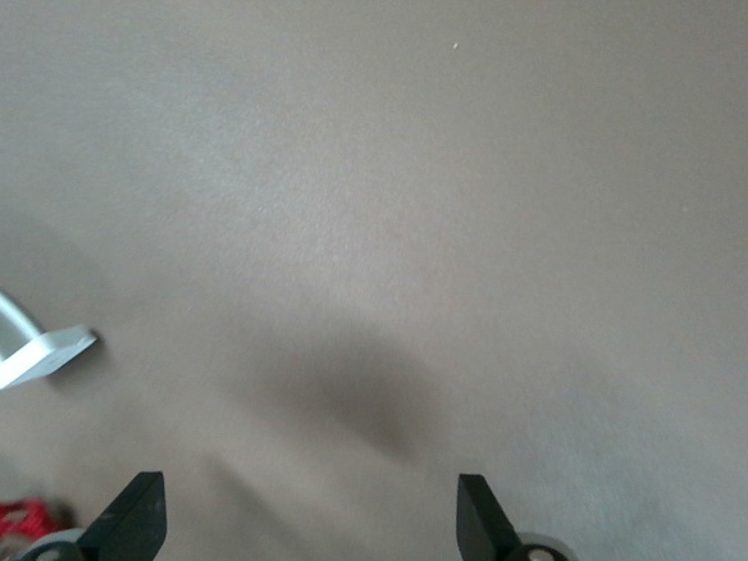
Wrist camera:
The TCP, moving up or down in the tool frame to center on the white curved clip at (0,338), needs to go 5.3 cm up.
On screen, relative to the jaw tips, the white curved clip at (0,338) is higher.
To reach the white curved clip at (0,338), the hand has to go left.
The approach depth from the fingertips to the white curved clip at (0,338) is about 1.0 cm.
